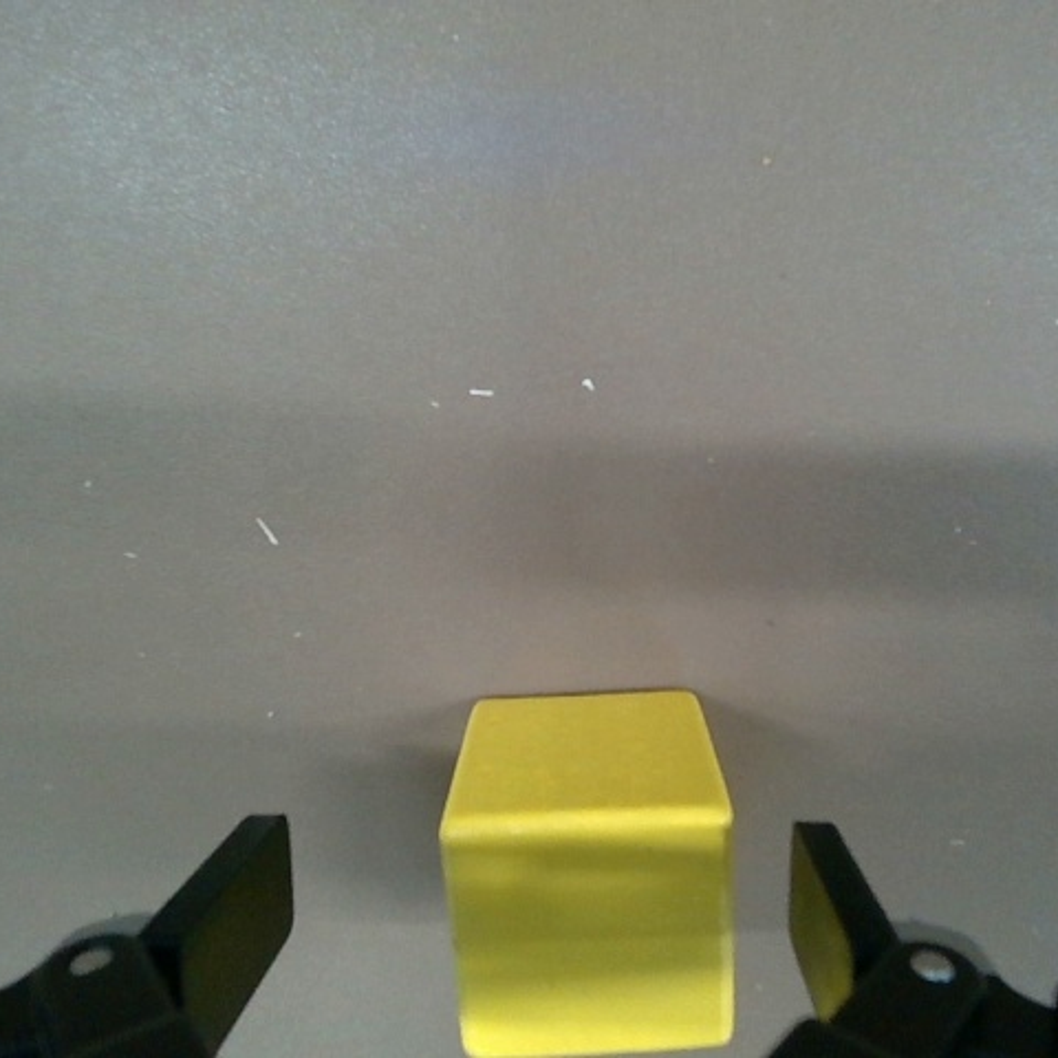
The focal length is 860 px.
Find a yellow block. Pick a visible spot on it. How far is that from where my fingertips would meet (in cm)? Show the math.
Where the fingertips would meet: pixel (548, 843), depth ≈ 16.4 cm
Yellow block: pixel (587, 816), depth ≈ 14.4 cm
Forward = object depth - fingertip depth = 14.4 - 16.4 = -2.0 cm
Right of the fingertips ≈ 0.8 cm
Down from the fingertips ≈ -1.2 cm
Distance = √(forward² + right² + down²) = √((-2.0)² + 0.8² + (-1.2)²) = 2.5 cm
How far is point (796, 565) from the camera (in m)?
0.182
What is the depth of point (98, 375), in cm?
17.2
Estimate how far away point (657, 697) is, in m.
0.186
